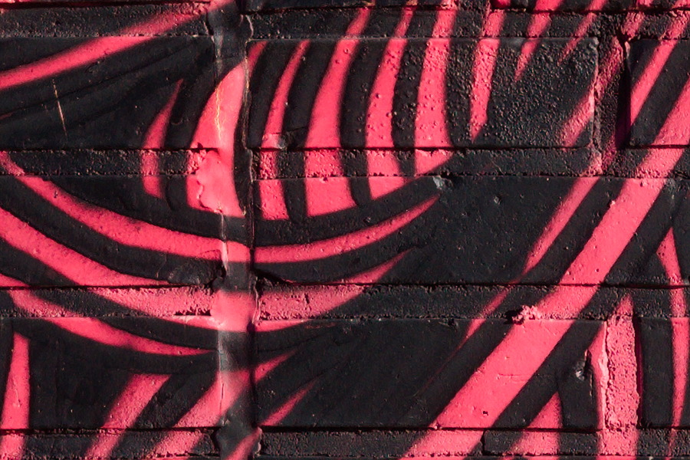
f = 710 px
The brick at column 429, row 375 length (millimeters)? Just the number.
215

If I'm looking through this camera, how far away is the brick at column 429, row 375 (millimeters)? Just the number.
438

